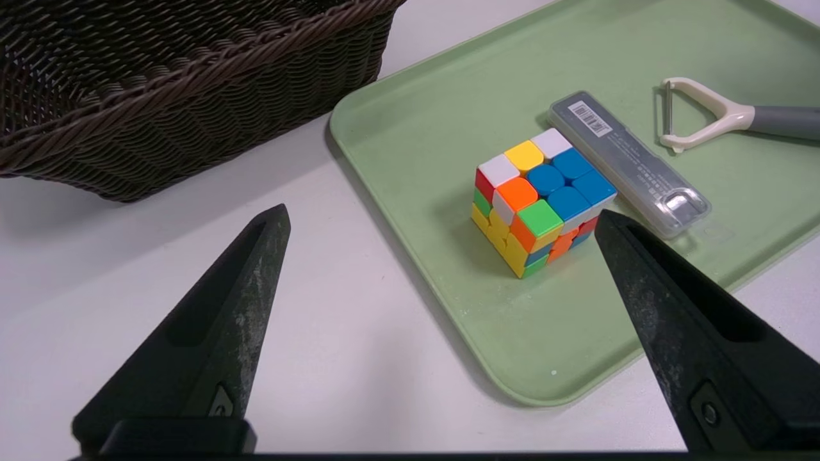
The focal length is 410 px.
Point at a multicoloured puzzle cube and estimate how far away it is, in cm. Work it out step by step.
Location: (542, 194)
Opposite edges: (487, 237), (586, 160)
Size in the image = sqrt((586 - 487)^2 + (237 - 160)^2) = 125 px
Real size ≈ 7.3 cm
Distance = focal length * real size / size in the image = 410 * 7.3 / 125 = 23.9 cm
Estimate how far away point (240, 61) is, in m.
0.231
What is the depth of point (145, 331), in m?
0.262
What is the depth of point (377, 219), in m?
0.289
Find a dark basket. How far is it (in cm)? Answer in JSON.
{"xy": [152, 85], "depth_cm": 22.3}
